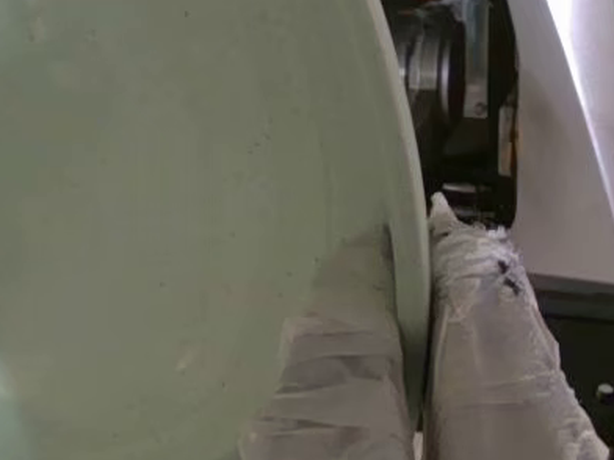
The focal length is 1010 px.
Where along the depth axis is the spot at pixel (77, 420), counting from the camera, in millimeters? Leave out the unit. 187
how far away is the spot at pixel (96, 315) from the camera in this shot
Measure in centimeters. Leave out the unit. 18.0
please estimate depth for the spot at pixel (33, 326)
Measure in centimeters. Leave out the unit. 18.7
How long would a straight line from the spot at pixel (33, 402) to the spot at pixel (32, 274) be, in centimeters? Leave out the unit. 2.5
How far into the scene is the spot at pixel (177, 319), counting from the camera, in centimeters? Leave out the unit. 17.1
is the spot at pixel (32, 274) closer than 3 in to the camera No
